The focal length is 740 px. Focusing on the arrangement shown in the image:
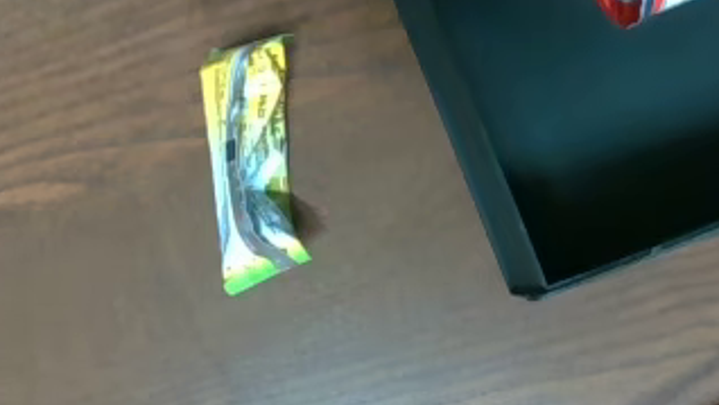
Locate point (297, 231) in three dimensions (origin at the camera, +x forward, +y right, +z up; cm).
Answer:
(37.3, -3.2, -1.5)

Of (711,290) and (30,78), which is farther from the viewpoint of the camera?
(30,78)

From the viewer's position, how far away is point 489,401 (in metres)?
0.356

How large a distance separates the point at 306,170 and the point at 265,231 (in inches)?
1.96

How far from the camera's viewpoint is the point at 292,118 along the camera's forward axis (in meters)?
0.379

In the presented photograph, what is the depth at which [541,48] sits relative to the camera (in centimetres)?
36.9

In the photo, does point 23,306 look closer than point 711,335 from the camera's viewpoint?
No

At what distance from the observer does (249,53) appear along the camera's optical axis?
1.154ft

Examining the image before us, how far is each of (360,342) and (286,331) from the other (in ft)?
0.125

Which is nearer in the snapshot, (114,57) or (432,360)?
(432,360)

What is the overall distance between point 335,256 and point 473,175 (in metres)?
0.078

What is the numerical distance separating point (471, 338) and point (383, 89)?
131 millimetres

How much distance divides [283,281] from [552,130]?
0.151 meters

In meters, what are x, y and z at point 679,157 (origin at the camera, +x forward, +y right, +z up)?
(0.359, 0.149, 0.021)

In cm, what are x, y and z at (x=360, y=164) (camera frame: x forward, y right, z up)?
(37.4, 0.0, 1.9)

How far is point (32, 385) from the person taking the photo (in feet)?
1.237

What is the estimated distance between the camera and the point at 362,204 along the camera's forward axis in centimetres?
37.2

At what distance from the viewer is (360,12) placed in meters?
0.382

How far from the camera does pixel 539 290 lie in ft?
0.954

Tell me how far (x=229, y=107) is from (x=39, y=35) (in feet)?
0.430

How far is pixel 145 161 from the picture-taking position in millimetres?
384
